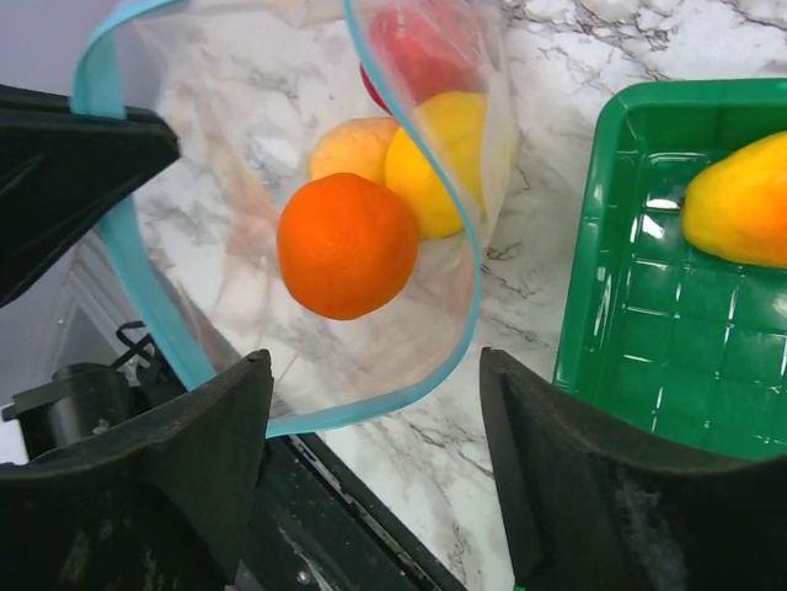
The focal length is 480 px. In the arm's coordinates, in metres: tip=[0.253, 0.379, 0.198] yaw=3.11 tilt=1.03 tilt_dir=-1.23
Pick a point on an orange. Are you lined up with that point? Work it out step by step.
Orange: at (348, 233)
Spot straight below the gripper: (539, 341)
Error right in the image ≈ -0.052 m
Error up in the image ≈ 0.054 m
Image right, in the arm's axes = (cos(yaw), sin(yaw)) = (cos(3.11), sin(3.11)) = (-1.000, 0.032)
Image up, in the arm's axes = (-sin(yaw), cos(yaw)) = (-0.032, -1.000)
Move = error right × image right + error up × image up = -0.052 × (-1.000, 0.032) + 0.054 × (-0.032, -1.000) = (0.050, -0.056) m
New position = tip + move = (0.253, 0.379) + (0.050, -0.056) = (0.303, 0.323) m
Distance to move = √(0.050² + (-0.056)²) = 0.075 m
Lined up (within 0.02 m)? 0.075 ≥ 0.02, so no
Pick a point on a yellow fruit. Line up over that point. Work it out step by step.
Yellow fruit: at (733, 216)
Spot straight below the gripper: (539, 341)
Error right in the image ≈ 0.101 m
Error up in the image ≈ 0.056 m
Image right, in the arm's axes = (cos(yaw), sin(yaw)) = (cos(3.11), sin(3.11)) = (-1.000, 0.032)
Image up, in the arm's axes = (-sin(yaw), cos(yaw)) = (-0.032, -1.000)
Move = error right × image right + error up × image up = 0.101 × (-1.000, 0.032) + 0.056 × (-0.032, -1.000) = (-0.103, -0.053) m
New position = tip + move = (0.253, 0.379) + (-0.103, -0.053) = (0.150, 0.326) m
Distance to move = √((-0.103)² + (-0.053)²) = 0.116 m
Lined up before moving (within 0.02 m)? 0.116 ≥ 0.02, so no
